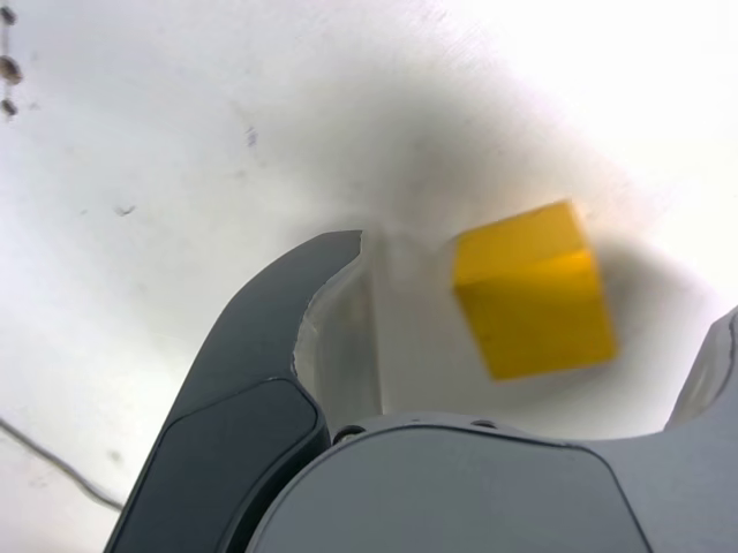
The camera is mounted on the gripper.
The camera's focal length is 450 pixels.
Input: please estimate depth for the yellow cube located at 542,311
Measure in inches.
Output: Around 5.4 inches.
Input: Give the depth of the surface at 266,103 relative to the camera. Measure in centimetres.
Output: Roughly 16.1 centimetres.
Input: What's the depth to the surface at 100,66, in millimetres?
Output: 169 millimetres.
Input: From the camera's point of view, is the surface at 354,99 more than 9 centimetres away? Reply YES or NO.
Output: YES
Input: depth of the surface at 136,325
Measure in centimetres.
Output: 23.8 centimetres or so.
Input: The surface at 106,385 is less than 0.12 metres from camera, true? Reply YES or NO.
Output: NO
